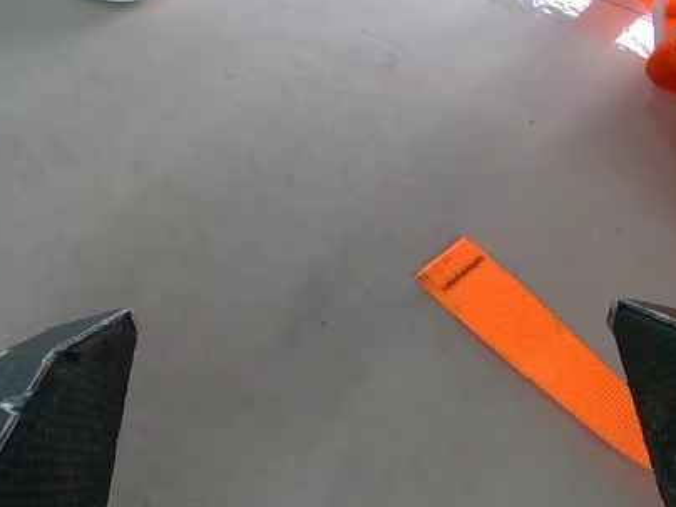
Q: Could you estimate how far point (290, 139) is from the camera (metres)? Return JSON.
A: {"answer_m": 0.228}
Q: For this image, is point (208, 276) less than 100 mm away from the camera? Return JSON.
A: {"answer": false}
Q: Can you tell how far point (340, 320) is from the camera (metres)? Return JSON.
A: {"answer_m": 0.188}
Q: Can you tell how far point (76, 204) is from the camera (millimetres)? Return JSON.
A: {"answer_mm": 197}
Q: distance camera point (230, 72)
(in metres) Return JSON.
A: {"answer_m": 0.245}
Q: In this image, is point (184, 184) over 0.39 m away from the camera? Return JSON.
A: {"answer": false}
